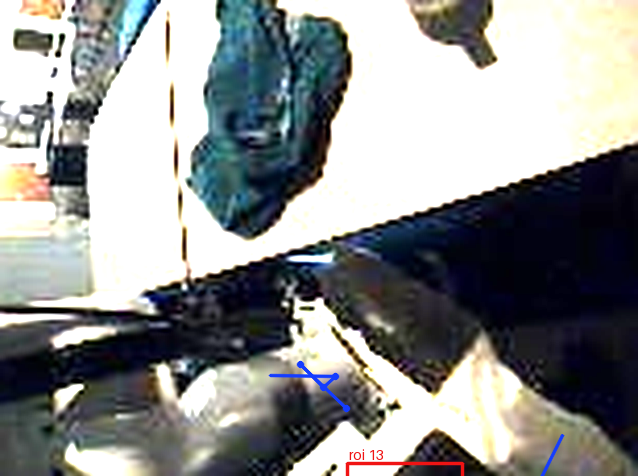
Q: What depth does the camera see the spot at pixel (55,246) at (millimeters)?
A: Roughly 1627 millimeters from the viewpoint.
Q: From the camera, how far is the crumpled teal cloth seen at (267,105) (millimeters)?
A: Its depth is about 414 millimeters.
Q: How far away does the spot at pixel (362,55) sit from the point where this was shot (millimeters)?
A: 349 millimeters.
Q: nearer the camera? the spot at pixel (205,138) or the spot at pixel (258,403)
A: the spot at pixel (258,403)
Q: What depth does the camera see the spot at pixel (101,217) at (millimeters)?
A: Depth: 979 millimeters.
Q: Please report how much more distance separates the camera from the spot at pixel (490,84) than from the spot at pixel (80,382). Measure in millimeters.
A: Approximately 122 millimeters.
